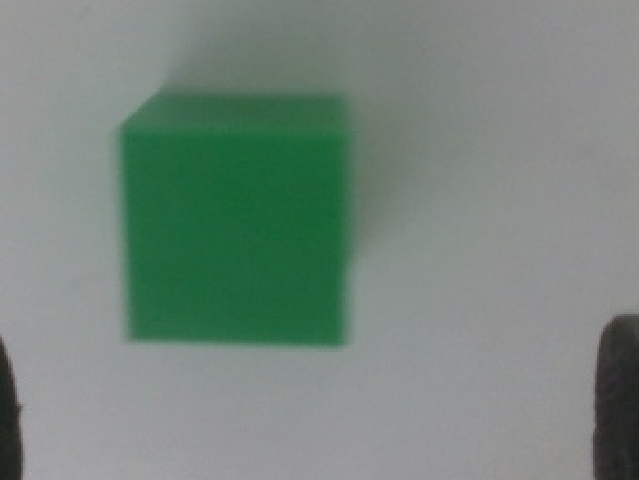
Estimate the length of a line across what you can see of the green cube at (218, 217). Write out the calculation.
Actual size ≈ 4.9 cm
Edges: (122, 215), (349, 220)
Apparent size = sqrt((349 - 122)^2 + (220 - 215)^2) = 227 px
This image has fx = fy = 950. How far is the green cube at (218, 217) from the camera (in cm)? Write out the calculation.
Depth = focal length * actual size / apparent size = 950 * 4.9 / 227 = 20.5 cm
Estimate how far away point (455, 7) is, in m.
0.240
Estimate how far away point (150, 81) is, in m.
0.249
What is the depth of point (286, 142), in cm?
20.0
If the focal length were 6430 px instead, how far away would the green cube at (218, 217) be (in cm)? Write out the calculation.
Depth = focal length * actual size / apparent size = 6430 * 4.9 / 227 = 138.8 cm
